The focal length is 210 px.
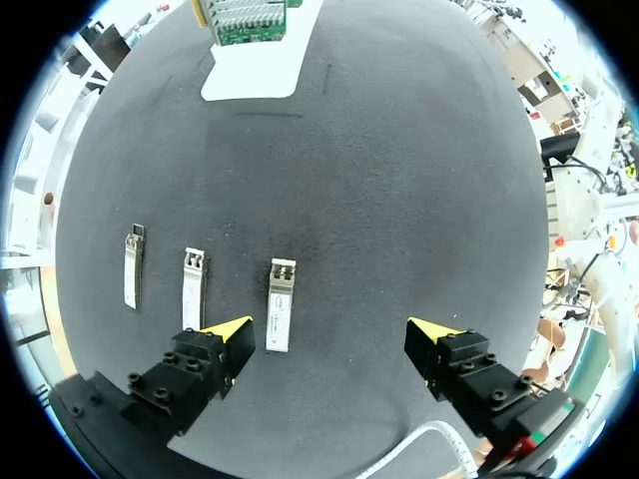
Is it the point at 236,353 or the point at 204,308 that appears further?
the point at 204,308

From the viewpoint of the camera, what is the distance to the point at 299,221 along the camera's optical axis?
0.13 m

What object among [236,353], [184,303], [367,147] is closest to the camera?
[236,353]

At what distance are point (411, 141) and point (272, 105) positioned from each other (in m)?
0.11

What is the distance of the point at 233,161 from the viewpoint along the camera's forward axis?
0.12 m

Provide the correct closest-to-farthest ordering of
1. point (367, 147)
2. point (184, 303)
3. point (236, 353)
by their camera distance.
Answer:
point (236, 353) → point (184, 303) → point (367, 147)

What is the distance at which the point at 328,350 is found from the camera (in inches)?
5.12

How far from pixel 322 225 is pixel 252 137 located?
80 millimetres

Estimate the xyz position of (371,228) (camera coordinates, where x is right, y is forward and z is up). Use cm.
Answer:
(2.8, 13.6, 1.0)

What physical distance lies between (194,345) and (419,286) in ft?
0.46

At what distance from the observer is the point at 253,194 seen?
0.13 metres

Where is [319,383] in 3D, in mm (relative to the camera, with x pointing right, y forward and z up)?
(-7, 129, -102)

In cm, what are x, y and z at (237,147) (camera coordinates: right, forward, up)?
(-6.4, 12.5, 6.7)

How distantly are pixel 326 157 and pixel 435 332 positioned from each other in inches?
4.76

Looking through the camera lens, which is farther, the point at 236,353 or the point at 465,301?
the point at 465,301

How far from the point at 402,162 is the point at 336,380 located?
0.17 m

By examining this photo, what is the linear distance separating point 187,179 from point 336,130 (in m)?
0.11

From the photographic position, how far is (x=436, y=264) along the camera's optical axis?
142mm

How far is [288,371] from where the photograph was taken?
126 millimetres

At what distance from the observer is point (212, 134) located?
0.12 meters

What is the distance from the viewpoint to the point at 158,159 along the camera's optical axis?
0.378 ft

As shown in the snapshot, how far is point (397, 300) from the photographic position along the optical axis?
137mm
